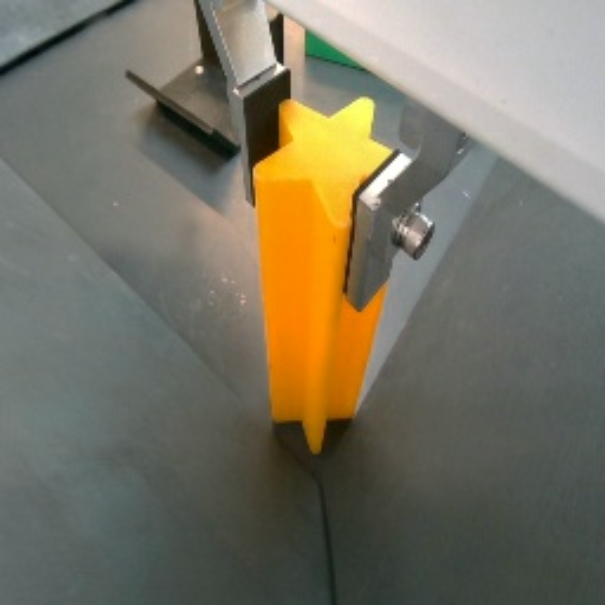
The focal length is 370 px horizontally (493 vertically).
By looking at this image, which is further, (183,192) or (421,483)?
(183,192)

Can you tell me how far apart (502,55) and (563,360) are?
137mm

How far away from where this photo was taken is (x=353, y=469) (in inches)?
8.10

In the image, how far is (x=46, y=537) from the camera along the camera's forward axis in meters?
0.12

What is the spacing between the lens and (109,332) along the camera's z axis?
0.733ft

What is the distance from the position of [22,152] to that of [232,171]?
0.705 feet

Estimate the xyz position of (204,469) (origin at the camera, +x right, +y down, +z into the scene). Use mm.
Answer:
(-45, 61, 180)

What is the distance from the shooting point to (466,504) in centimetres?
14.7

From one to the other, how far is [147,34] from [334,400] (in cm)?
45.1

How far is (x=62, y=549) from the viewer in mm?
123

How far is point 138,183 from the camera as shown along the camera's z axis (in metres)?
0.34

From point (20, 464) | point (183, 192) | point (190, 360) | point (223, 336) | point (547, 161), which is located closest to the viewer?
point (547, 161)

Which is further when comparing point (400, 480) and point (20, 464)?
point (400, 480)

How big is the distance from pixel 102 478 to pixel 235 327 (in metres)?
0.14

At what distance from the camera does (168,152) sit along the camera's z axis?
14.39 inches

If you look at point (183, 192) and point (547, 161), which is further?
point (183, 192)

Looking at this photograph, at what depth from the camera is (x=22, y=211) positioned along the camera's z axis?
0.28 m

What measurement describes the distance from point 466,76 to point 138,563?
5.87 inches

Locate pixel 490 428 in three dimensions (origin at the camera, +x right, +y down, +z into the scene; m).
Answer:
(0.086, 0.042, 0.162)

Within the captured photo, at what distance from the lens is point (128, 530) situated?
0.14 metres

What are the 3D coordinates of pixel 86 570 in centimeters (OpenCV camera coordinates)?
(-6.9, 6.7, 12.1)

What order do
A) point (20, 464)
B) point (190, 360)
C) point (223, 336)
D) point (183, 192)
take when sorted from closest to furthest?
point (20, 464) → point (190, 360) → point (223, 336) → point (183, 192)

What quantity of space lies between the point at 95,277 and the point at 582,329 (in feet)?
0.95
